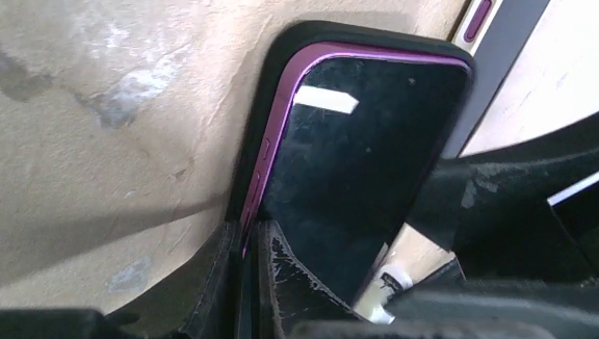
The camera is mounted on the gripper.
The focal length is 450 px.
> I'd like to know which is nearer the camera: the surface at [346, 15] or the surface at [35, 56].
The surface at [35, 56]
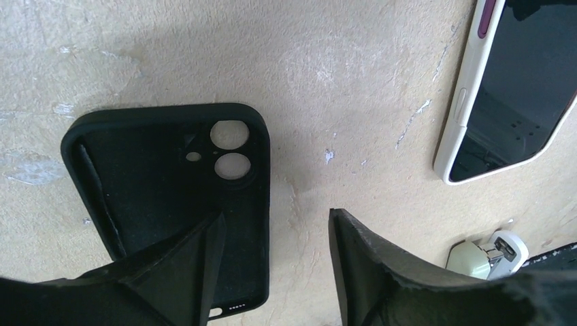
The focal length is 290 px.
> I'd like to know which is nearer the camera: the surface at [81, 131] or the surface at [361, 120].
The surface at [81, 131]
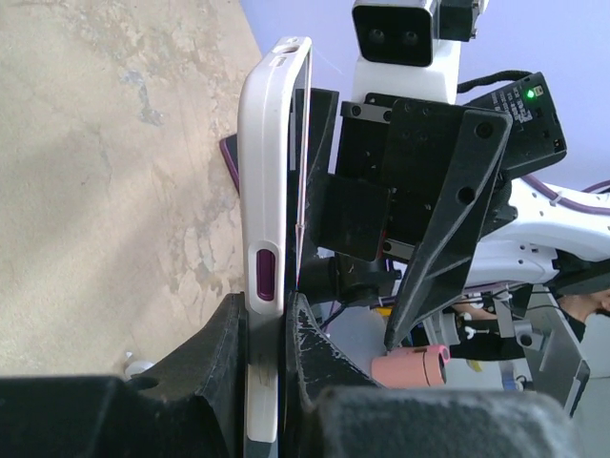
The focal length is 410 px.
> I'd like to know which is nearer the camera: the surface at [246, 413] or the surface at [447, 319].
The surface at [246, 413]
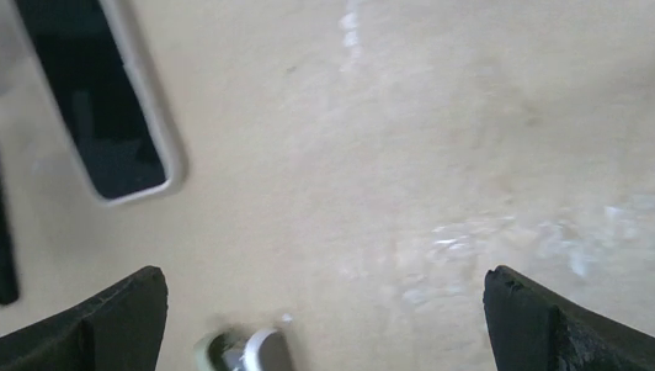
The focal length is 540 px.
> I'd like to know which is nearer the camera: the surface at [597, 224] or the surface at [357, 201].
The surface at [597, 224]
